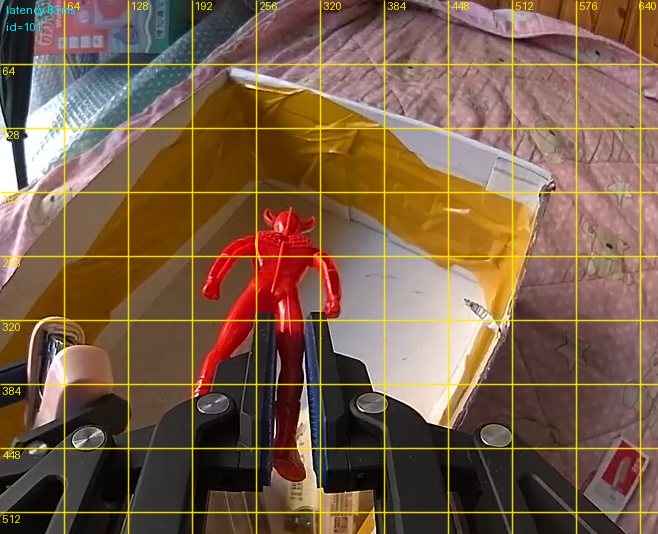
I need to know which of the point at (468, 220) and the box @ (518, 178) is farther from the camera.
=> Farther: the point at (468, 220)
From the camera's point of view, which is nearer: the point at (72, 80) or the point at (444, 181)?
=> The point at (444, 181) is nearer.
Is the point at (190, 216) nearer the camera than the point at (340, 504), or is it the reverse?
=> The point at (340, 504) is in front.
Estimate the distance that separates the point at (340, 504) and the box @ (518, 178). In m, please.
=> Around 0.186 m.
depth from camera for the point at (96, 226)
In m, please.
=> The point at (96, 226) sits about 0.222 m away.
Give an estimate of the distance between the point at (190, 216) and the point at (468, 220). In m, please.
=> Looks like 0.201 m.
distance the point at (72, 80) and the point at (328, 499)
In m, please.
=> They're about 0.738 m apart.
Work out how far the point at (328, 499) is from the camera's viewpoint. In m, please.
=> Close to 0.174 m.
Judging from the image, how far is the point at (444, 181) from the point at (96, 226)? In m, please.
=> It's about 0.216 m.
